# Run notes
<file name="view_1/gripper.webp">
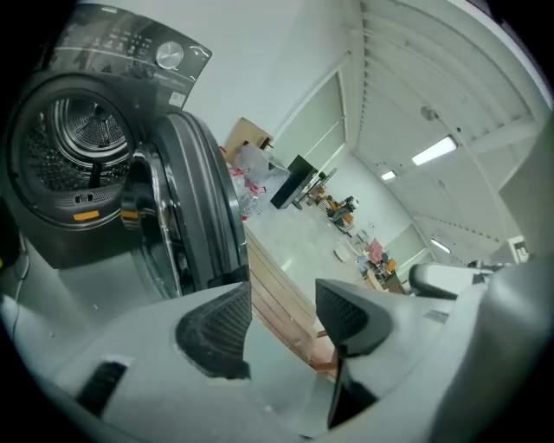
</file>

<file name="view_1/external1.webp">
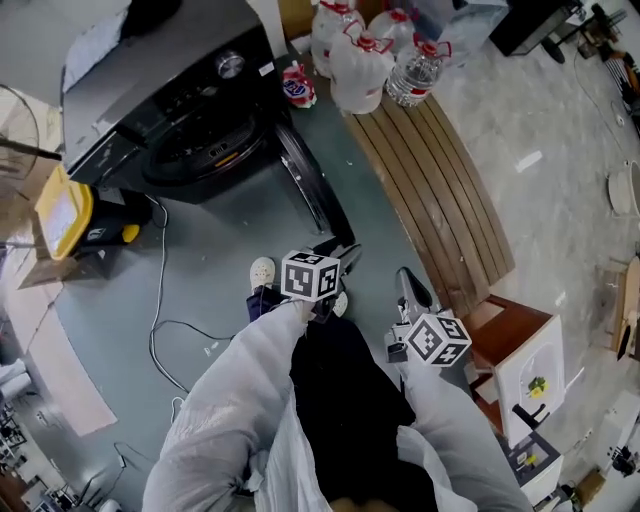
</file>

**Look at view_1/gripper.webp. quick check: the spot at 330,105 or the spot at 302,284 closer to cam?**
The spot at 302,284.

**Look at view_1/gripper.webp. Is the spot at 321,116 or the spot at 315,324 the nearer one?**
The spot at 315,324.

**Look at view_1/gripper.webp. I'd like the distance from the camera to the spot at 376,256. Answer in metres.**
4.27 meters.

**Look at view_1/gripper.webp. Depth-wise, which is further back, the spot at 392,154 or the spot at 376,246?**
The spot at 376,246.

